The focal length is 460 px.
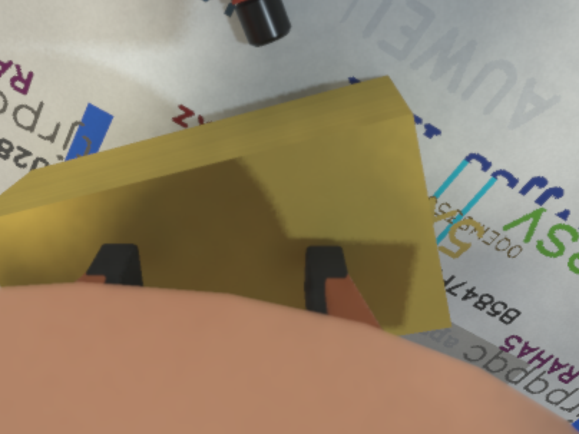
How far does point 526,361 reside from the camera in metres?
0.14

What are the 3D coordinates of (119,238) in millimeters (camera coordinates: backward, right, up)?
(-92, -34, -4)

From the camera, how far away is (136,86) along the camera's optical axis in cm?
10.3

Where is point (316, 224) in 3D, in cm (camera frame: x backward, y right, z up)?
(-8.9, 0.5, -0.1)

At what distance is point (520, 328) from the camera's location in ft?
0.44

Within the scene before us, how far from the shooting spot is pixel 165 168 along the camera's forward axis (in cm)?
8.8

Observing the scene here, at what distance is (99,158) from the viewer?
0.11 metres

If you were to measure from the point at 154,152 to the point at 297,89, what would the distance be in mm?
35

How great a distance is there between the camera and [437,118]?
0.10 metres

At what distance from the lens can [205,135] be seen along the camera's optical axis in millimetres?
99

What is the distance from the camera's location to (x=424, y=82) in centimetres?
10.0
